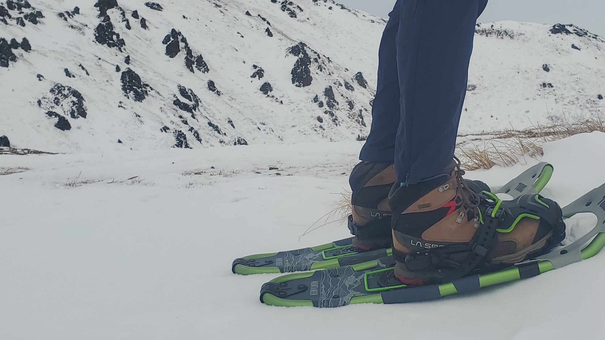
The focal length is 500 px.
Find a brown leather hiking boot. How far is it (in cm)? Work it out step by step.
Location: (466, 230)
Edges: (393, 233), (563, 225)
Size in the image = sqrt((563 - 393)^2 + (233 - 225)^2) = 170 px
Physical size ≈ 28.2 cm
Distance = focal length * physical size / size in the image = 500 * 28.2 / 170 = 82.9 cm
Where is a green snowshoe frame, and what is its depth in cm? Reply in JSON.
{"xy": [390, 289], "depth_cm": 83.0}
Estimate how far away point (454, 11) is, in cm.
75.8
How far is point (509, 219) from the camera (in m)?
0.84
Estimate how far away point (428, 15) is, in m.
0.76
